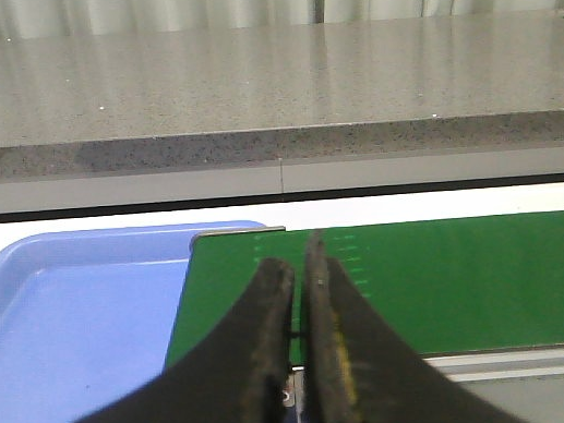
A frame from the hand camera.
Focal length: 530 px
If I'm looking through this camera, how far away is the spot at (44,385) in centimeters? -> 41.6 centimetres
Does the gap between the lens and the spot at (442,191) exceed 30 centimetres? Answer yes or no. -> Yes
For the spot at (255,154) and the spot at (260,359), how much farther from the camera is the first in centimeters? -> 53.0 centimetres
